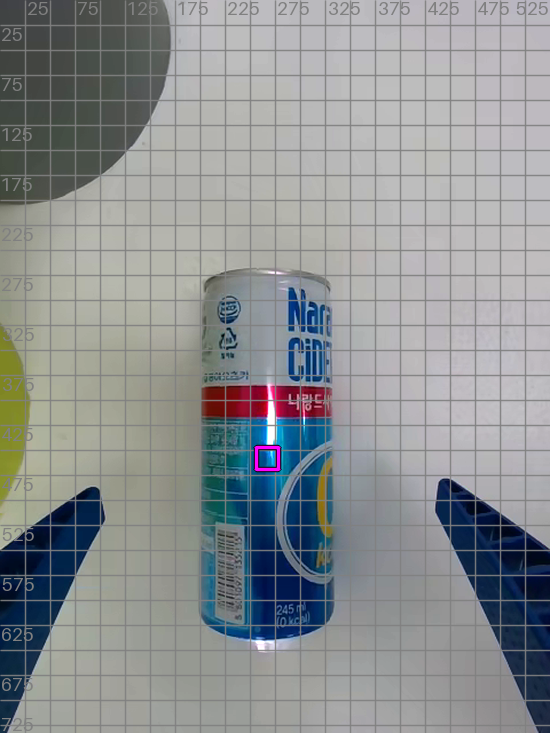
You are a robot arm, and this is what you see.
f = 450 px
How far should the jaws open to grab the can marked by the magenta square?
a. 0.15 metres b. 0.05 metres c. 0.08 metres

b

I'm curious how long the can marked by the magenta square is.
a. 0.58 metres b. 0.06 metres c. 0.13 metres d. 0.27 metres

c

